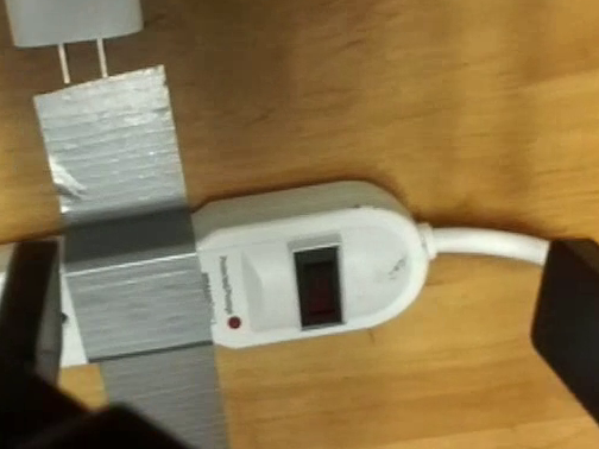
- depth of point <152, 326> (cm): 30.8
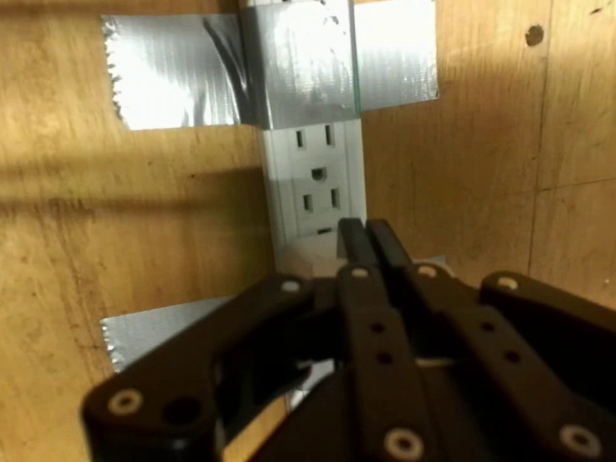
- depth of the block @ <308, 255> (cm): 22.0
